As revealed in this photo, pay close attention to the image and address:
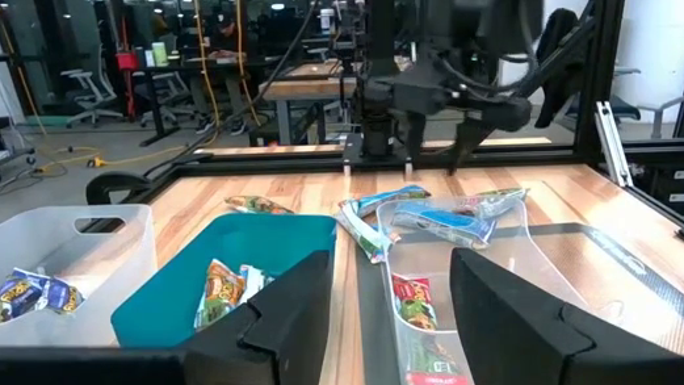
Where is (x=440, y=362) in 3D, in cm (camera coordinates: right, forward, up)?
(6.6, 27.9, -11.3)

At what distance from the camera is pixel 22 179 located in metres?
3.023

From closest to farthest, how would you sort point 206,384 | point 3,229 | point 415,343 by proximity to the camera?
1. point 206,384
2. point 415,343
3. point 3,229

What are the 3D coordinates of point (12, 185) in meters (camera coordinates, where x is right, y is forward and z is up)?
(-2.228, 2.920, 0.044)

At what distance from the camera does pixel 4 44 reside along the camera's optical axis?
3700 millimetres

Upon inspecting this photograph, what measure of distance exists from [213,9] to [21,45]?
1829mm

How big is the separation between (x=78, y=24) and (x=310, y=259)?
4.646 metres

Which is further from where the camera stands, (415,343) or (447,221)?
(447,221)

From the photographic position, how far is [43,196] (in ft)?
8.858

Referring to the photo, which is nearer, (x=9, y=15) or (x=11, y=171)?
(x=11, y=171)

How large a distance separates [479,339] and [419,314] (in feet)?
0.873

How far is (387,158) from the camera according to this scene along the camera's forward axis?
0.764 meters

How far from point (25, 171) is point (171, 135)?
1085 millimetres

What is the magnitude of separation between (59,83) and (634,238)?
15.475ft

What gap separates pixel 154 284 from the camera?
12.91 inches

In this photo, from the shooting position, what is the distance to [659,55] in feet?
9.862

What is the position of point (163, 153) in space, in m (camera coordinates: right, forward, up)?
(-1.416, 3.419, 0.313)

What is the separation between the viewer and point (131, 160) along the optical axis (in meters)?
3.301

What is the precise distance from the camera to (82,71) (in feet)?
12.986

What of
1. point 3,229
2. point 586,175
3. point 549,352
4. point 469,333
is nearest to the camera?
point 549,352

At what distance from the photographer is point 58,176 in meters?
3.039

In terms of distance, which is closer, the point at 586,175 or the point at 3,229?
the point at 3,229

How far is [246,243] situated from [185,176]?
16.75 inches
